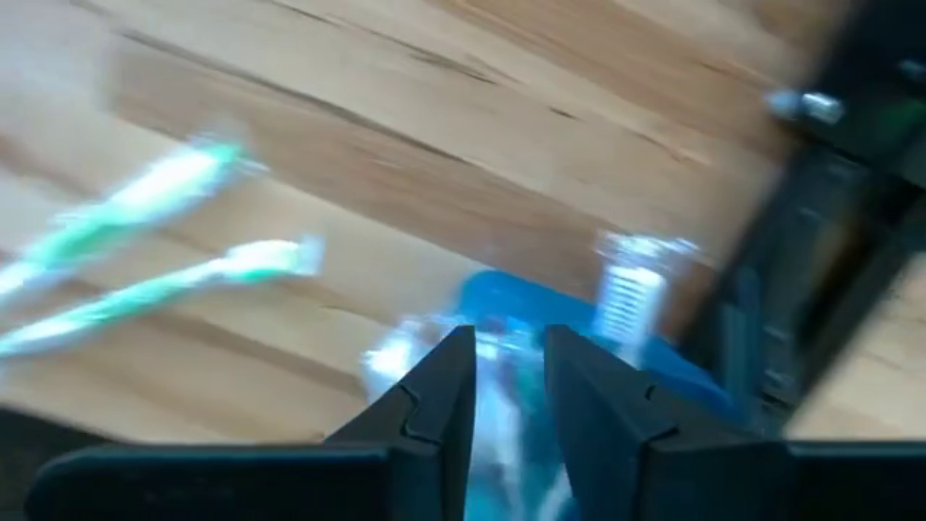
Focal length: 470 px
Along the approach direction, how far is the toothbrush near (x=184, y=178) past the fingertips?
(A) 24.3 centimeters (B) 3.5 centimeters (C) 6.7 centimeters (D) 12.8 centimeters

D

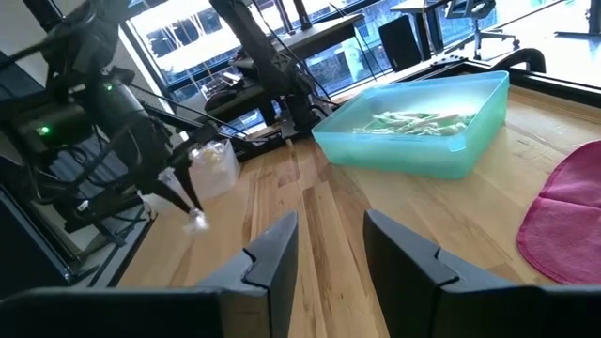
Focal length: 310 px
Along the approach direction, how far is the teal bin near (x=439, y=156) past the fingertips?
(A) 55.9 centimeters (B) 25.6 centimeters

B

